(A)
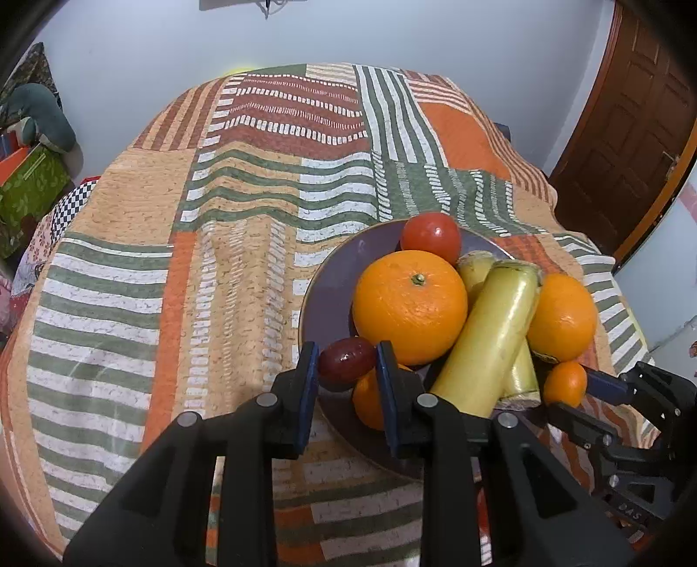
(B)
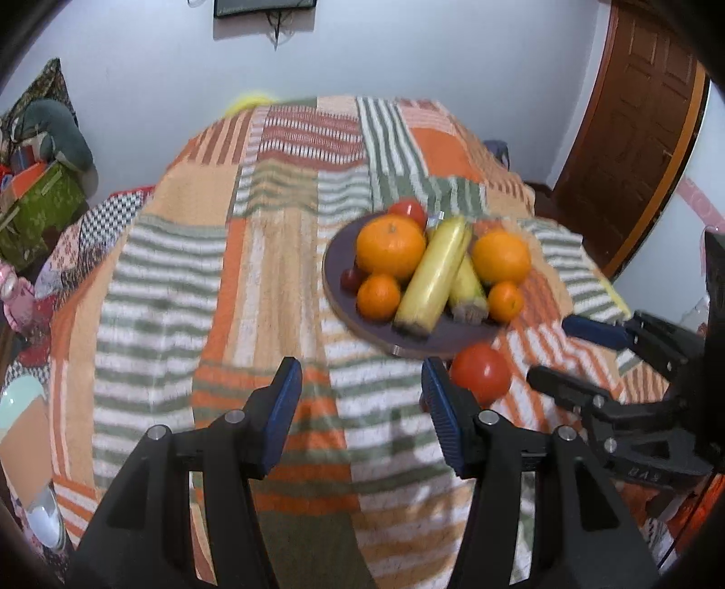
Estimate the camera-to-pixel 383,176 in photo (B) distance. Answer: 39.8 centimeters.
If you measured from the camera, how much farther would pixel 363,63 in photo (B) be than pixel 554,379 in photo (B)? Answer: 79.8 centimeters.
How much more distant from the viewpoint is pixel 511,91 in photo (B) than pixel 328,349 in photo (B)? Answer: 91.4 centimeters.
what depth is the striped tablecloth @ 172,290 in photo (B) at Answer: 22.6 centimeters.
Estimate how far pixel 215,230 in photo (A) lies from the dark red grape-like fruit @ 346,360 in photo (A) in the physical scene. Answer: 14.0 centimeters.
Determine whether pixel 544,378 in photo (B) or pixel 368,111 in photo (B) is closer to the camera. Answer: Pixel 544,378 in photo (B).
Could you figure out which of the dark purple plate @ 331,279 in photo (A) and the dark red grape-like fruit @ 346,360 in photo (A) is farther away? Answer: The dark purple plate.
